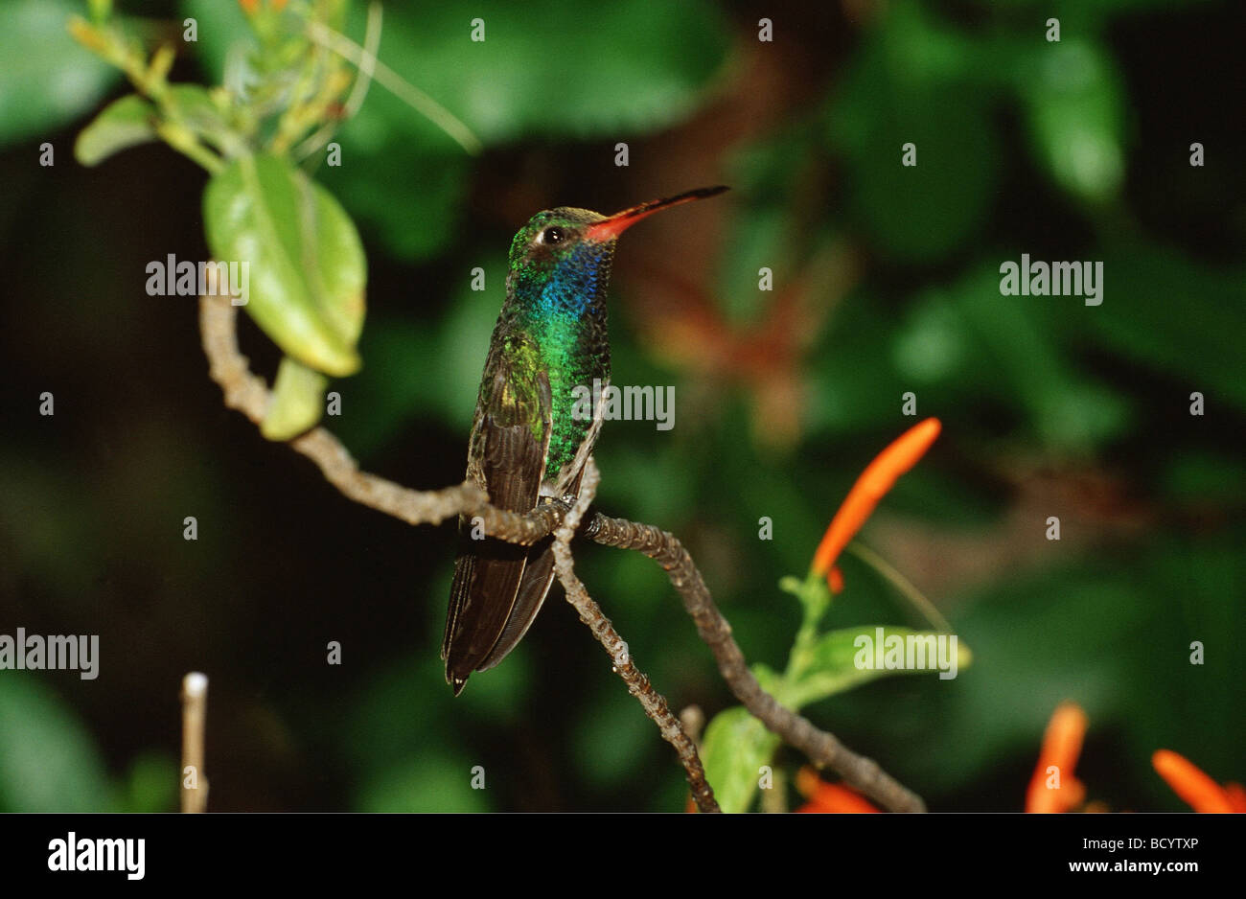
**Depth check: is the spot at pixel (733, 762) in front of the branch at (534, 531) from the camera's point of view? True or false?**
False.

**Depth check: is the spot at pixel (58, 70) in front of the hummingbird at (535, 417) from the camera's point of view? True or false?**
False.

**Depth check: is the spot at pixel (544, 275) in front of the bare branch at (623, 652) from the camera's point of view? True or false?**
False.

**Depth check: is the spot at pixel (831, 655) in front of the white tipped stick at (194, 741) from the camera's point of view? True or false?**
False.

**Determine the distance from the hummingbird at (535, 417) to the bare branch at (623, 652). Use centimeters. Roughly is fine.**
5

